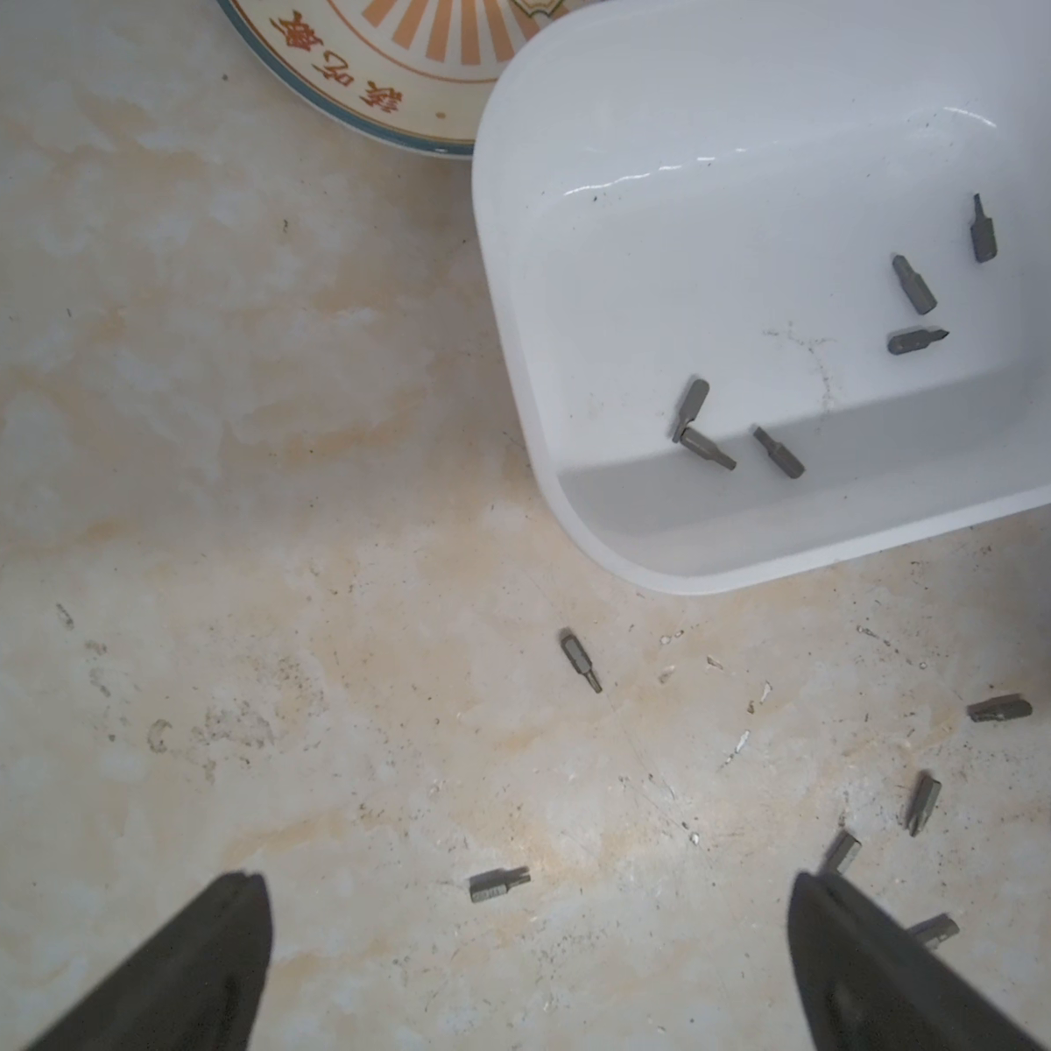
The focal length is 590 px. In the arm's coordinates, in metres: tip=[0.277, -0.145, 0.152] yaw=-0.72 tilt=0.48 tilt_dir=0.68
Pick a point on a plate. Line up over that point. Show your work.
Plate: pixel (395, 67)
Going straight down, the gripper lands at: (474, 682)
Error right in the image ≈ -0.029 m
Error up in the image ≈ 0.221 m
Image right, in the arm's axes = (cos(yaw), sin(yaw)) = (cos(-0.72), sin(-0.72)) = (0.752, -0.659)
Image up, in the arm's axes = (-sin(yaw), cos(yaw)) = (0.659, 0.752)
Move = error right × image right + error up × image up = -0.029 × (0.752, -0.659) + 0.221 × (0.659, 0.752) = (0.124, 0.185) m
New position = tip + move = (0.277, -0.145) + (0.124, 0.185) = (0.401, 0.040) m
Distance to move = √(0.124² + 0.185²) = 0.223 m
Already lined up (within 0.02 m)? 0.223 ≥ 0.02, so no
